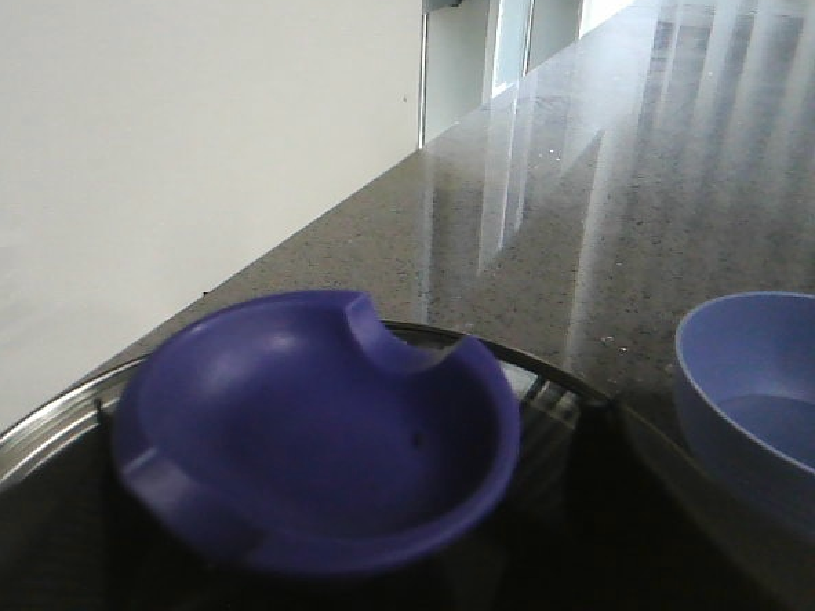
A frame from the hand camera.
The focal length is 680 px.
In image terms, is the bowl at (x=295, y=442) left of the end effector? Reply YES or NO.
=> YES
